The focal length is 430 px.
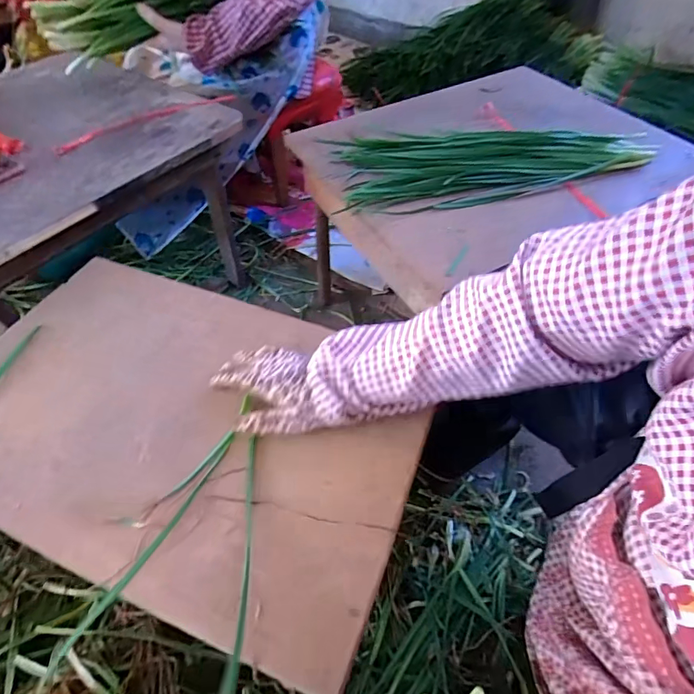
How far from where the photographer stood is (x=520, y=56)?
1.465 m

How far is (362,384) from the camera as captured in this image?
0.424 m

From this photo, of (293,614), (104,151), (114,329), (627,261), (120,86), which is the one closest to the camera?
(627,261)

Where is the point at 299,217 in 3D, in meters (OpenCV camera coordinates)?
(-0.134, -0.367, 1.207)

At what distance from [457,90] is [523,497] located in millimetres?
803

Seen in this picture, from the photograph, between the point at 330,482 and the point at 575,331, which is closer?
the point at 575,331

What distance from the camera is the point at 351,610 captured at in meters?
0.365

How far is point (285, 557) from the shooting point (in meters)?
0.386

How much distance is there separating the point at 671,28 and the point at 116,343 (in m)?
1.892

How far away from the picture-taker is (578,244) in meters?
0.311

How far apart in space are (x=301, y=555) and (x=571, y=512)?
30.0 cm

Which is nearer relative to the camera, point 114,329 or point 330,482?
point 330,482

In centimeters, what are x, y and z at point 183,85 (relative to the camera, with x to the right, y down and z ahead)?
(-37.9, -60.5, 98.7)

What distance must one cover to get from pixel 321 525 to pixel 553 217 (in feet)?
1.812

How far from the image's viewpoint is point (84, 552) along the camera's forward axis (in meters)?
0.392

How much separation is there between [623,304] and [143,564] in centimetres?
43.9

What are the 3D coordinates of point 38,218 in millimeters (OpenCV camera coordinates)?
(-444, -185, 615)

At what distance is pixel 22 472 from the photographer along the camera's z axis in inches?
16.97

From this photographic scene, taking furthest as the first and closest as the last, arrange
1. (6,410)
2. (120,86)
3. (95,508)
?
(120,86), (6,410), (95,508)

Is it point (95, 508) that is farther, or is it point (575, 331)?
point (95, 508)

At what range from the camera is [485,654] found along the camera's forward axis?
1.953ft

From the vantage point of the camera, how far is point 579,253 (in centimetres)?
30.4

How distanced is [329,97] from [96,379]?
984mm
